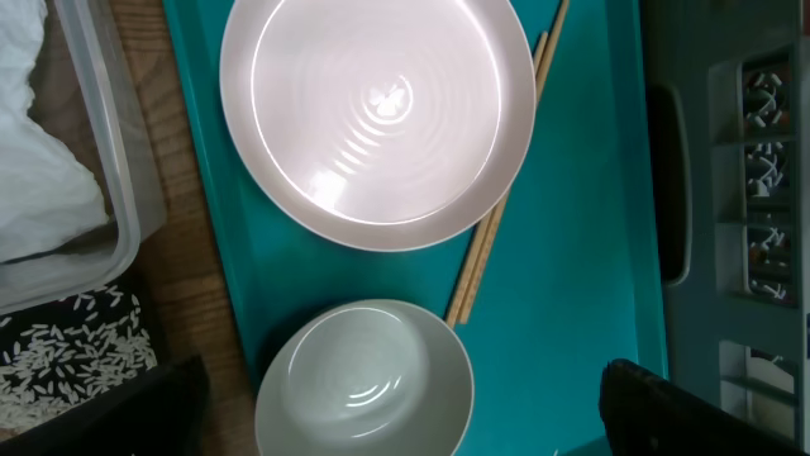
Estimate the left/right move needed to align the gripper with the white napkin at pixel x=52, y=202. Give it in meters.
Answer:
left by 0.177
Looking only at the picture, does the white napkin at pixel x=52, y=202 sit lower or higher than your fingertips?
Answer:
higher
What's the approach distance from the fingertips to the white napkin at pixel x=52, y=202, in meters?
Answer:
0.117
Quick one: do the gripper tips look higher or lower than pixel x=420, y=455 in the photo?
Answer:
higher
